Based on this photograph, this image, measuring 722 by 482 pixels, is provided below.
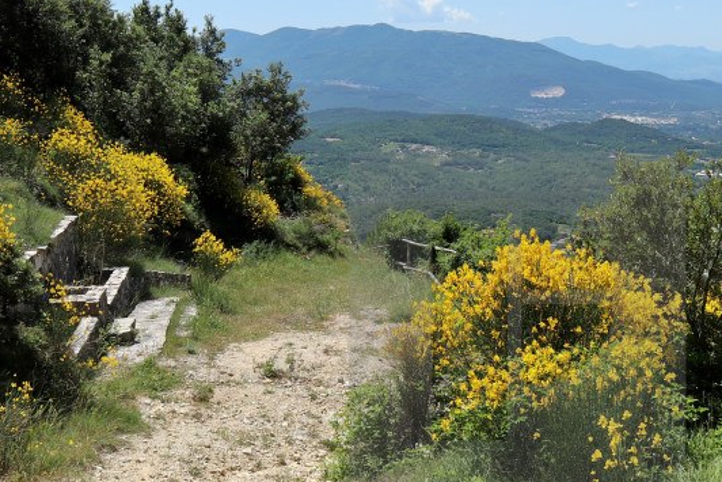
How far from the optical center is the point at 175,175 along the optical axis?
62.1ft

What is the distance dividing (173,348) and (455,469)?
5653 millimetres

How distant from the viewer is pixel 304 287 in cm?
1576

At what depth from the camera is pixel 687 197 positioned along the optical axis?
9.56 m

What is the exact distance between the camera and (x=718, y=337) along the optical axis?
8.56 m

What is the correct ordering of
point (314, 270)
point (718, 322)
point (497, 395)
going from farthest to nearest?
point (314, 270), point (718, 322), point (497, 395)

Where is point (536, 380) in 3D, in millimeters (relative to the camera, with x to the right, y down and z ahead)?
(1461, 1165, 5454)

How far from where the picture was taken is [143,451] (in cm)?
702

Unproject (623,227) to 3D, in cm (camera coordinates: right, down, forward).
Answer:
(414, -24, 1022)

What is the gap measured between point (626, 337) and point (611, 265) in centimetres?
137

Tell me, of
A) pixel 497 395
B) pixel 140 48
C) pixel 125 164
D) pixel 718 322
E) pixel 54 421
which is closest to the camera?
pixel 497 395

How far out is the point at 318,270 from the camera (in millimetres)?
17934

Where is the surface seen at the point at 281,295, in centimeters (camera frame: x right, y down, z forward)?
(-150, 115, 1465)

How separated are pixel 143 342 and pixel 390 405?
4.37 meters

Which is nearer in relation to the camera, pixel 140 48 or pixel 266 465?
pixel 266 465

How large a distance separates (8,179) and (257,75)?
12805 mm

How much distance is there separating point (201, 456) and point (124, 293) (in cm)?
556

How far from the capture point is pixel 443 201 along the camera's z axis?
83.1ft

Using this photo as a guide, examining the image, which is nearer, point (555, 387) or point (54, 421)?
point (555, 387)

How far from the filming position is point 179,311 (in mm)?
11965

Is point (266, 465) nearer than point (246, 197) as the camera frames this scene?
Yes

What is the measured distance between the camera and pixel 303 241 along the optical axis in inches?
831

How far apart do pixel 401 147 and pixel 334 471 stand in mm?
61805
